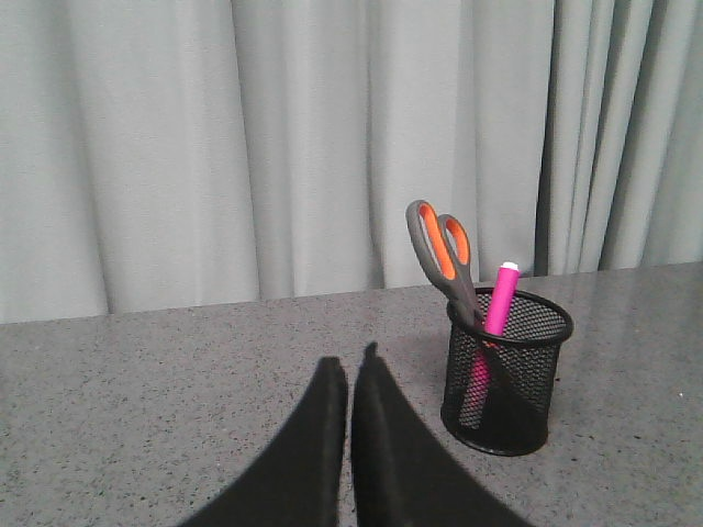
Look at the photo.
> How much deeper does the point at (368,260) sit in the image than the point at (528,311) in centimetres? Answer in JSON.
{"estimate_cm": 24.1}
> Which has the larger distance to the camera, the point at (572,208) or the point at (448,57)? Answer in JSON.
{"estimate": "point at (572,208)"}
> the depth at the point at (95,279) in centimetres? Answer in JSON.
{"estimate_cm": 57.5}
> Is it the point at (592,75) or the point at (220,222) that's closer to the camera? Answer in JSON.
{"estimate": "point at (220,222)"}
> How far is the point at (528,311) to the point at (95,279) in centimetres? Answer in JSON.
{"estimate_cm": 43.6}
